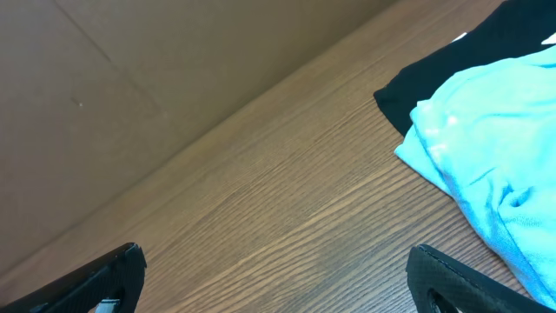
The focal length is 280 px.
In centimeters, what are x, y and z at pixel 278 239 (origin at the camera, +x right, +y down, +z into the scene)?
(0.3, 9.2, 31.2)

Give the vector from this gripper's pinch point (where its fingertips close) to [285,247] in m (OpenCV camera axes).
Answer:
(0.011, 0.063, 0.204)

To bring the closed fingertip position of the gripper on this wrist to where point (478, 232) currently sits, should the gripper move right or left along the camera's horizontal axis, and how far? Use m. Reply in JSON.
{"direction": "right", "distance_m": 0.143}

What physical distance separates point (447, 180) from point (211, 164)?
15.24 inches

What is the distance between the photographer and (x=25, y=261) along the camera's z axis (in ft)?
2.19

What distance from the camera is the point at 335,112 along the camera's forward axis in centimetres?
42.5

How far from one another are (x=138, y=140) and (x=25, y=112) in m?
0.19

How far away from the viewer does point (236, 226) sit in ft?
1.19

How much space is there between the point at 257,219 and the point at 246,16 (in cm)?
39.2

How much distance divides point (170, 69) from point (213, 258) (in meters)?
0.37

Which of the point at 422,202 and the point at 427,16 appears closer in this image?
the point at 422,202

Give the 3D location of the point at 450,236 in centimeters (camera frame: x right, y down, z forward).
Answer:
(13.9, 6.4, 22.1)

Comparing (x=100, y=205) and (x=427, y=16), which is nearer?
(x=427, y=16)

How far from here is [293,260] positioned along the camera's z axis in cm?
28.2

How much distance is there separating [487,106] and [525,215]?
116mm

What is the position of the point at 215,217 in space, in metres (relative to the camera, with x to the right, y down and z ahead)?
(-0.086, 0.087, 0.400)

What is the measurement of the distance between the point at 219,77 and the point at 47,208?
1.575ft

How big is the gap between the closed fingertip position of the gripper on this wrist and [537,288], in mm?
179

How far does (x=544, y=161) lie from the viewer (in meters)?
0.21

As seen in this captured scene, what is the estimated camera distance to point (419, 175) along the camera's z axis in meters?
0.27

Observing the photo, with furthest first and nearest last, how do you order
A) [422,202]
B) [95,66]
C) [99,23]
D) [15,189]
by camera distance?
[15,189] > [95,66] > [99,23] > [422,202]

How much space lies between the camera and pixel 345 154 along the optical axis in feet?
1.15

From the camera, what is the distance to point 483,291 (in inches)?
2.45

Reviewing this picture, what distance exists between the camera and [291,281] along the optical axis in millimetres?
266

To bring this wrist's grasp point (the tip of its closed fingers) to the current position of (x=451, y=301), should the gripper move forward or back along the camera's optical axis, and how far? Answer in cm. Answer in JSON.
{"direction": "back", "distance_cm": 2.2}

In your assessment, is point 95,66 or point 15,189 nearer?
point 95,66

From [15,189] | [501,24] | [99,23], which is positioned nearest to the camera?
[501,24]
